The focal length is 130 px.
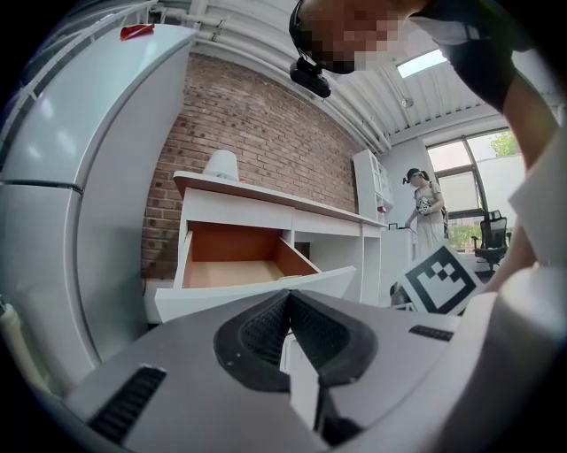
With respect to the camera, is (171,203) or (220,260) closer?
(220,260)

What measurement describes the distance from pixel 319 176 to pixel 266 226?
117.0 cm

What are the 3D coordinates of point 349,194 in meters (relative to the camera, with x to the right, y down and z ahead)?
(0.867, -0.416, 1.654)

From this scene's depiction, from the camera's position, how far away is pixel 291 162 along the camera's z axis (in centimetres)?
115.2

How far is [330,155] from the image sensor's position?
59.32 inches

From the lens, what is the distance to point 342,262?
31.62 inches

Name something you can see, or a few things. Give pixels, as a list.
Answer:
- drawer (257,287)
- person (429,221)

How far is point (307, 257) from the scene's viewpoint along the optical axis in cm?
108.5

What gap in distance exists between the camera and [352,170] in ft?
5.805

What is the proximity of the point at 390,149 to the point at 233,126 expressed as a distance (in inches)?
115.80

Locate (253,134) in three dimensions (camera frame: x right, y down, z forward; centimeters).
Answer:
(-24.9, -75.0, 95.7)

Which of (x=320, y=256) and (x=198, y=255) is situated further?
(x=320, y=256)

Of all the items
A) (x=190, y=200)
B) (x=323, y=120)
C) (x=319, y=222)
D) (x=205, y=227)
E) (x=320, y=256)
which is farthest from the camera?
(x=323, y=120)

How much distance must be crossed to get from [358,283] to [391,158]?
284.9 cm

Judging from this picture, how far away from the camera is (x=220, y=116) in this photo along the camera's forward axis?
0.805 meters

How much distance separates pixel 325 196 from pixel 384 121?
2.304 meters

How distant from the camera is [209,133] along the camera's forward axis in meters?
0.767

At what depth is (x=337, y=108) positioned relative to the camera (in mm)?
1536
